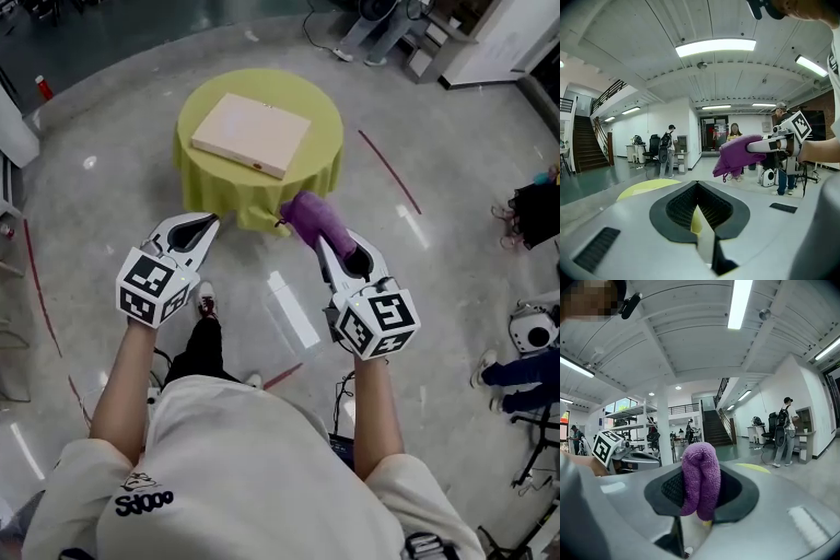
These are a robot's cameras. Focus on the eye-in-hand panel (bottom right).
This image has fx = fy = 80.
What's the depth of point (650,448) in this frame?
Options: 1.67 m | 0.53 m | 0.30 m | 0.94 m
1.67 m
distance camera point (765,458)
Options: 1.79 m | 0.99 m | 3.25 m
1.79 m
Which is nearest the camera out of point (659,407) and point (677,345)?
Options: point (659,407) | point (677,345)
point (677,345)
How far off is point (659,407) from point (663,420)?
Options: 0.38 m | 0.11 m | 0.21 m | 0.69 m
0.38 m
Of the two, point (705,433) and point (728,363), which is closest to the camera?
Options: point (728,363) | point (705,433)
point (728,363)
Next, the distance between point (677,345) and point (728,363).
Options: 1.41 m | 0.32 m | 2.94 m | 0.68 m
1.41 m
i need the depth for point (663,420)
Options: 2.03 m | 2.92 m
2.03 m
